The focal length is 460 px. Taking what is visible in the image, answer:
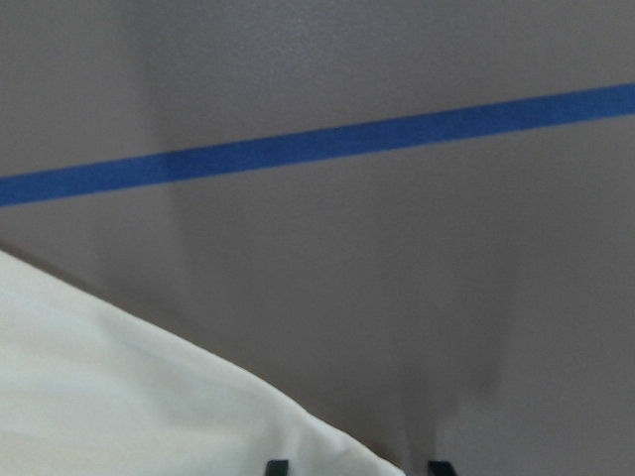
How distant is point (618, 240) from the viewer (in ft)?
0.51

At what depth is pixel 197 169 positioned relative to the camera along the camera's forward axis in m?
0.16

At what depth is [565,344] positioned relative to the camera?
6.24 inches

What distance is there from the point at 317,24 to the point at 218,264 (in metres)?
0.09

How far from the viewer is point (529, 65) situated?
5.95 inches

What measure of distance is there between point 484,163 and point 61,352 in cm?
16.0

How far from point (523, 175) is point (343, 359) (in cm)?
8.8

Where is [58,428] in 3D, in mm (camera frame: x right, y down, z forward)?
(-93, 69, 163)

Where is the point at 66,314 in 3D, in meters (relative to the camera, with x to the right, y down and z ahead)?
(-0.087, 0.027, 0.159)

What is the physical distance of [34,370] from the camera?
0.529ft

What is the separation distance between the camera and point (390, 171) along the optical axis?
0.508 ft

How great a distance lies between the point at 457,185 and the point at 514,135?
0.03 m

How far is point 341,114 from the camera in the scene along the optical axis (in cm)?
15.4

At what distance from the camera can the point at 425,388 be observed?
161 mm

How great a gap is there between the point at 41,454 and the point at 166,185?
106mm

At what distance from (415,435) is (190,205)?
0.11 meters

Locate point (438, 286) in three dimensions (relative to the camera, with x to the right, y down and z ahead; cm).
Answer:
(4.1, 1.7, 15.8)

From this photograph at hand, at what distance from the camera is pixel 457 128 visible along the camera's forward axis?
0.15 m
